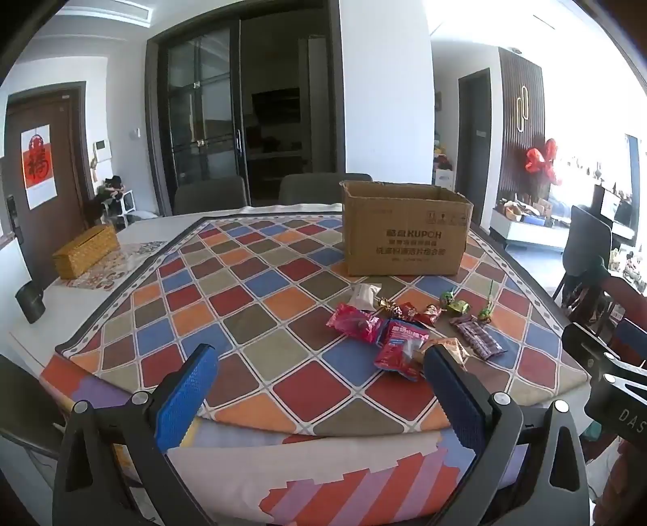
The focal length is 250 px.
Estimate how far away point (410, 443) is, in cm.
19.1
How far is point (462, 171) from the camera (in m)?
3.02
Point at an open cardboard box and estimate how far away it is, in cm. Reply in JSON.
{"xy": [404, 231], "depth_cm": 40.3}
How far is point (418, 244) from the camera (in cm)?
41.6
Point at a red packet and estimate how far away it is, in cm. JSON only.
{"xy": [400, 352], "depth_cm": 26.9}
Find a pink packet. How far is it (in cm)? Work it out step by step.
Position in the image: (356, 324)
Edges: (332, 314), (381, 333)
Apparent span = √((381 - 332)² + (333 - 314)²) = 53 px
Physical span ≈ 7.0 cm
Depth = focal length · physical span / apparent span = 250 · 7.0 / 53 = 33.0 cm
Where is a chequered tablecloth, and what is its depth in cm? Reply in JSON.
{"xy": [251, 308], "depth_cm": 39.3}
